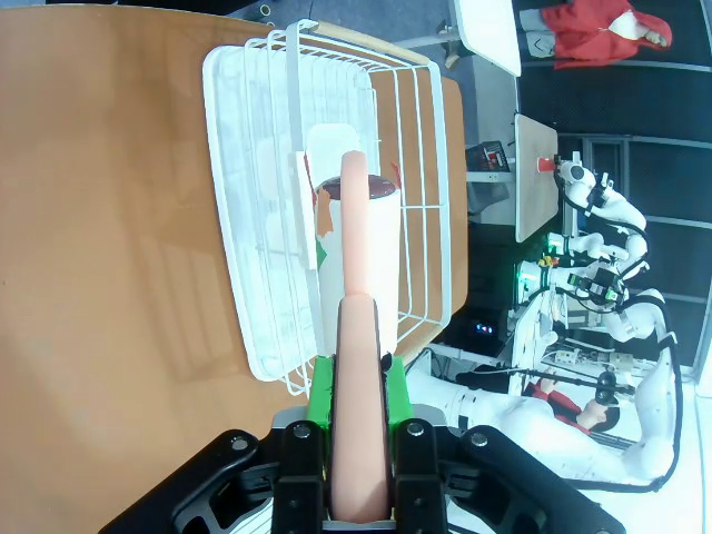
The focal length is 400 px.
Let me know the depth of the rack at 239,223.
46.0 centimetres
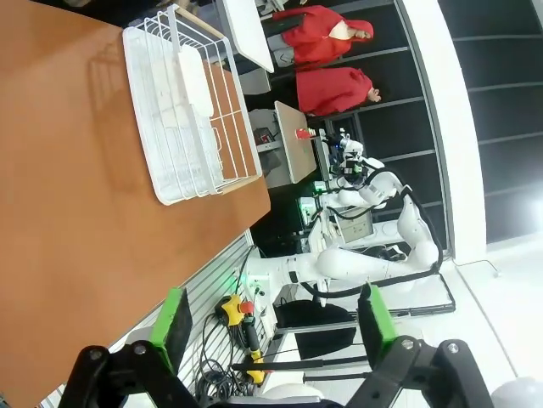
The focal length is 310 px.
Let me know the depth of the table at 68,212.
39.5 centimetres
